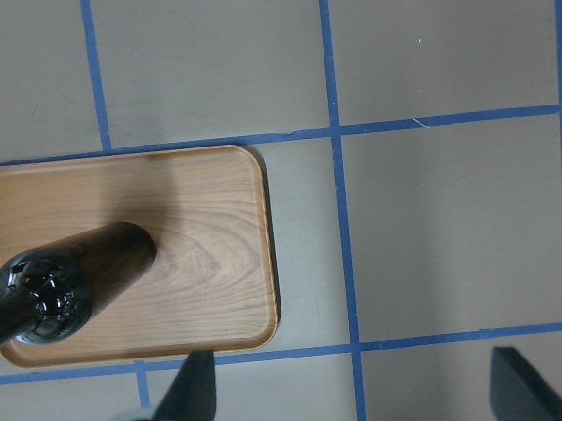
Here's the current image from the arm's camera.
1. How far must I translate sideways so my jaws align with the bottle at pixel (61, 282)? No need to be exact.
Left by 19 cm
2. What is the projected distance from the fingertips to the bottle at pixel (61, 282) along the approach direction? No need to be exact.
Around 16 cm
